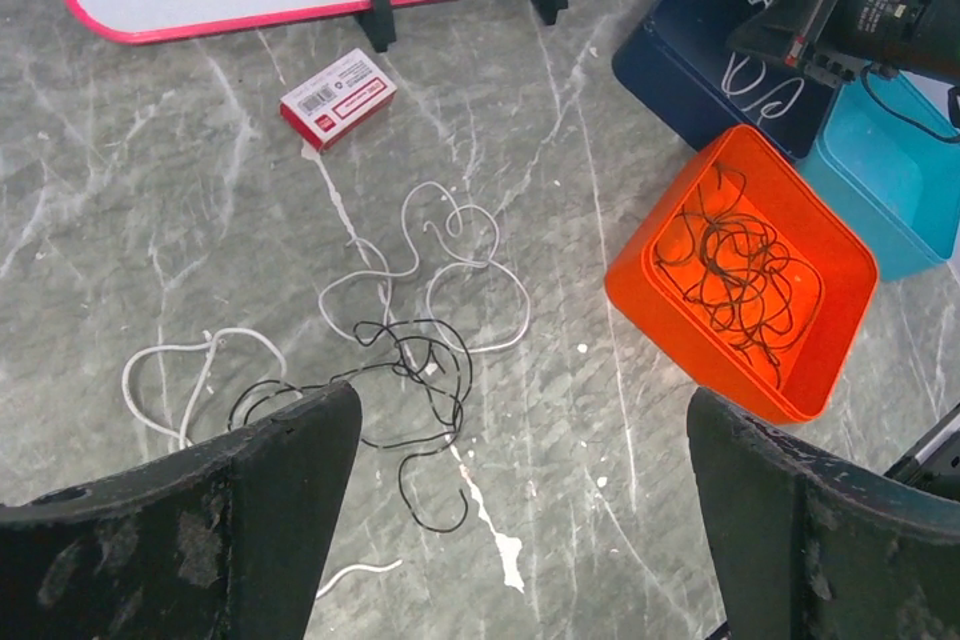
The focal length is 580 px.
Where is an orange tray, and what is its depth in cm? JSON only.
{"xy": [740, 226], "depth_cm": 51.1}
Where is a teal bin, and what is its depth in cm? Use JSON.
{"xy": [886, 174], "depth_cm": 63.2}
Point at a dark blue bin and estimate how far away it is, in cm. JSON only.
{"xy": [678, 67], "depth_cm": 46.2}
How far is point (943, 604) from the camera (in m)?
0.055
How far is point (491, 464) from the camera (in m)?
0.371
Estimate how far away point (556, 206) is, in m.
0.442
